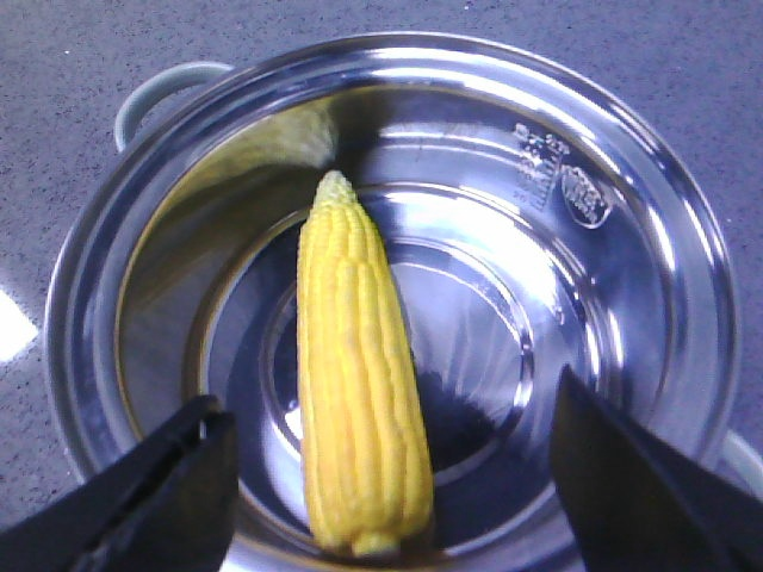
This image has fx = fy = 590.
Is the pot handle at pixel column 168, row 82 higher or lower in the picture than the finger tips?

higher

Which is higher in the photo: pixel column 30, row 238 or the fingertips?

pixel column 30, row 238

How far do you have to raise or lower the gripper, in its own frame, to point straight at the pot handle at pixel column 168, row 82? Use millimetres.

up: 57 millimetres

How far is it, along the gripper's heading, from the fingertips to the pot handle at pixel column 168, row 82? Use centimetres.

19.0 centimetres

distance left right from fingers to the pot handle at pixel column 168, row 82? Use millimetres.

left: 102 millimetres

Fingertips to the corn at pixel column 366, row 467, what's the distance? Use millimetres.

96 millimetres

